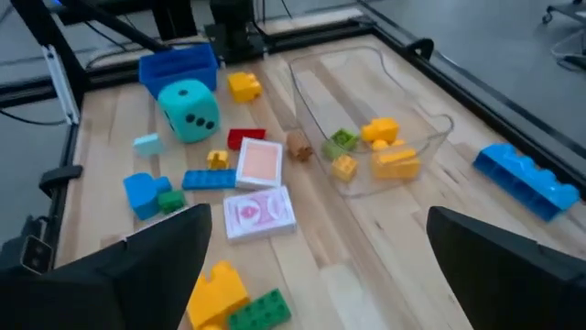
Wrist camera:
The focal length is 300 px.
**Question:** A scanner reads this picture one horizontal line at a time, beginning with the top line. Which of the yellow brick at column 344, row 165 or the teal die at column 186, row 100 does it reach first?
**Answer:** the teal die

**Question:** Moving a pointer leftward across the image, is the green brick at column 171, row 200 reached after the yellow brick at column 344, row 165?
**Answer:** yes

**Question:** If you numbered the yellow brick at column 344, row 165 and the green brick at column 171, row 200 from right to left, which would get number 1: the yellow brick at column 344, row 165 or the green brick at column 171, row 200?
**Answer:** the yellow brick

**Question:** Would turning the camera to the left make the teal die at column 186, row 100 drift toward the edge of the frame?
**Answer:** no

